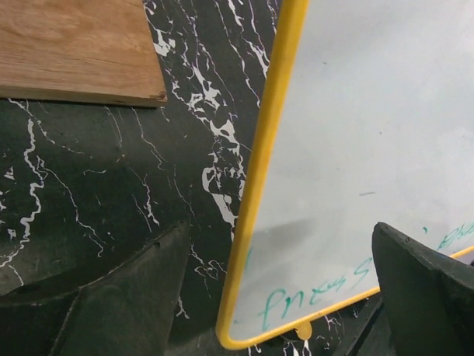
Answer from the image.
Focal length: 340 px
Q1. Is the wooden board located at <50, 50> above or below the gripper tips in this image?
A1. above

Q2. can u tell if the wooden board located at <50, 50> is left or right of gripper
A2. left

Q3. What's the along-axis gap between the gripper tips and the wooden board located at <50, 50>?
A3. 9.4 cm

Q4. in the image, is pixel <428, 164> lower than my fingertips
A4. no

